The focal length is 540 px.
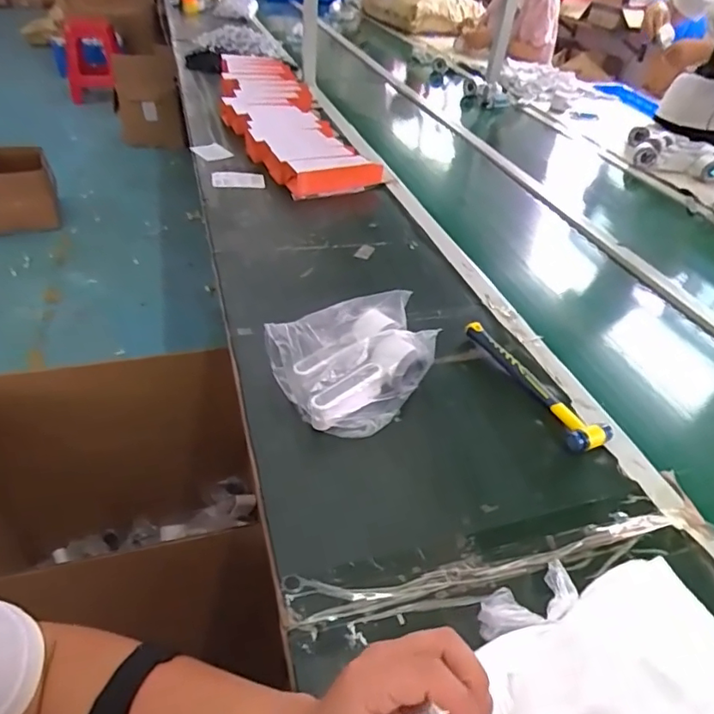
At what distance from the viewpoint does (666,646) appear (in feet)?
1.34

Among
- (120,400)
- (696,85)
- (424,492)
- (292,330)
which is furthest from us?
(696,85)

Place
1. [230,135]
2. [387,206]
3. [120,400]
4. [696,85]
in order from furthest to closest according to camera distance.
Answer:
[696,85] > [230,135] > [387,206] > [120,400]

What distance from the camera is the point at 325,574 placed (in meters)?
0.49

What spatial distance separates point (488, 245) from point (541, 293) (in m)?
0.33

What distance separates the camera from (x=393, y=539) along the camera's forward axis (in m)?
0.54

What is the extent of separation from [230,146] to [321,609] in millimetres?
1152

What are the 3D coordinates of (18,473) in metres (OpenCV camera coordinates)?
(-0.592, 0.203, 0.948)

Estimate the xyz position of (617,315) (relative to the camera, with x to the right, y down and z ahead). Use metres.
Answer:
(1.012, -0.162, 2.107)

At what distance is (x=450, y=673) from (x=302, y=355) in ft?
1.42

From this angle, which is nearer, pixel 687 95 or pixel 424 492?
pixel 424 492

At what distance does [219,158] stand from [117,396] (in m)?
0.64

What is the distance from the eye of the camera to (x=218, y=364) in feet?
3.16

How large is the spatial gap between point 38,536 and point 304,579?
0.75 meters

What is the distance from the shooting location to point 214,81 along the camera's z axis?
1.89 m

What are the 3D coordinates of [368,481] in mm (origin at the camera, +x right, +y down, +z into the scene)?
(13, 137, 600)

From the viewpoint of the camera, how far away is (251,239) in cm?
100.6

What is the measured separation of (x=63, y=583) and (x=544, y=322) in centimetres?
193.4

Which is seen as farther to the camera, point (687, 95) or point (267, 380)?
point (687, 95)

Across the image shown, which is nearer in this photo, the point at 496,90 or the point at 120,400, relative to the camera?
the point at 120,400

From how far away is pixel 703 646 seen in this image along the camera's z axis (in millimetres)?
407

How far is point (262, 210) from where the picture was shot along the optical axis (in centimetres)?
108.7

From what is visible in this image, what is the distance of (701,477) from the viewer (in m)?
1.99
